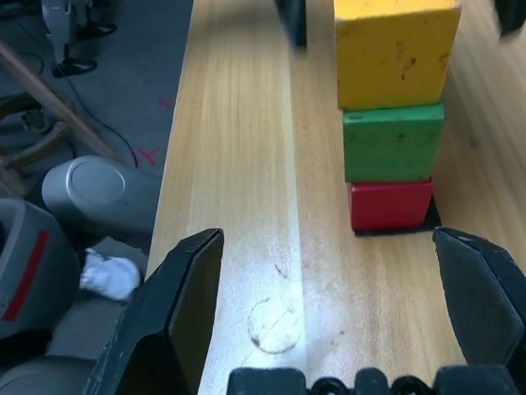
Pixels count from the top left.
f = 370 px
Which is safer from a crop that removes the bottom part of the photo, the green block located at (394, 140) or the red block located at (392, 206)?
the green block

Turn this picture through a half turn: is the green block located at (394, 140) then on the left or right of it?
left

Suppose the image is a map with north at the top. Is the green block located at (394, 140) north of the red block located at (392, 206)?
yes

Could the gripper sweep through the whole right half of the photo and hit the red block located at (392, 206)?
yes

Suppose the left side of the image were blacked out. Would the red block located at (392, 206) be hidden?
no

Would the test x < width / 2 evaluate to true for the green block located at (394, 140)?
no

